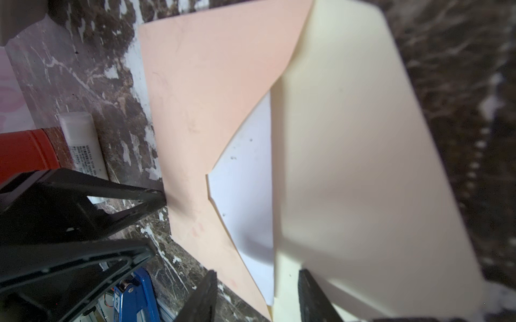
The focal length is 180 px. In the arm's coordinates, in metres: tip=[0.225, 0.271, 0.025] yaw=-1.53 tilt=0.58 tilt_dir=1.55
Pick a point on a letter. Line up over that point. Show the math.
Letter: pixel (245, 181)
Spot straight below the gripper: (267, 246)
Error right in the picture: about -0.016 m
Error up in the picture: about 0.034 m
Picture right, in the arm's axes = (cos(yaw), sin(yaw)) = (cos(-1.53), sin(-1.53)) = (0.041, -0.999)
Picture up, in the arm's axes = (-sin(yaw), cos(yaw)) = (0.999, 0.041)
Move = error right * picture right + error up * picture up = -0.016 * (0.041, -0.999) + 0.034 * (0.999, 0.041) = (0.033, 0.017) m
New position = tip + move = (0.225, 0.271) + (0.033, 0.017) = (0.258, 0.288) m
Length of the move = sqrt(0.033^2 + 0.017^2) = 0.037 m
Lined up before moving (within 0.02 m)? 0.037 >= 0.02, so no
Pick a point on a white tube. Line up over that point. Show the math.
White tube: pixel (83, 142)
Spot straight below the gripper: (267, 246)
Error right in the picture: about -0.212 m
Error up in the picture: about 0.023 m
Picture right, in the arm's axes = (cos(yaw), sin(yaw)) = (cos(-1.53), sin(-1.53)) = (0.041, -0.999)
Picture up, in the arm's axes = (-sin(yaw), cos(yaw)) = (0.999, 0.041)
Move = error right * picture right + error up * picture up = -0.212 * (0.041, -0.999) + 0.023 * (0.999, 0.041) = (0.014, 0.213) m
New position = tip + move = (0.225, 0.271) + (0.014, 0.213) = (0.239, 0.484) m
Length of the move = sqrt(0.014^2 + 0.213^2) = 0.213 m
Lined up before moving (within 0.02 m)? 0.213 >= 0.02, so no
